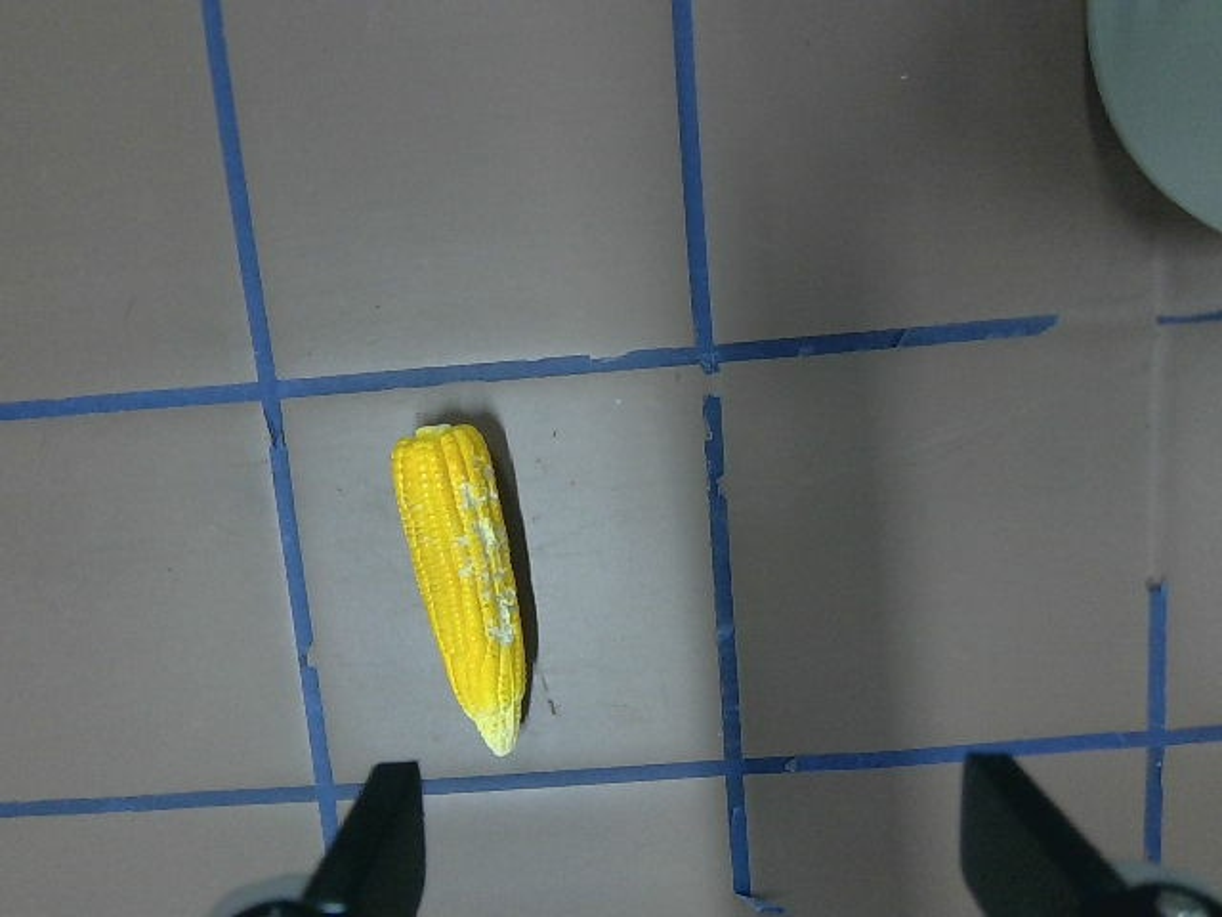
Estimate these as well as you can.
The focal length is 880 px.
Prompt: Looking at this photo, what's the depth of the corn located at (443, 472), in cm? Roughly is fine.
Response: It's roughly 44 cm from the lens.

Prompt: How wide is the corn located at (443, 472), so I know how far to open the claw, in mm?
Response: 48 mm

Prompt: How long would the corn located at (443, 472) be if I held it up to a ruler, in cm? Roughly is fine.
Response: I'd guess 19 cm.

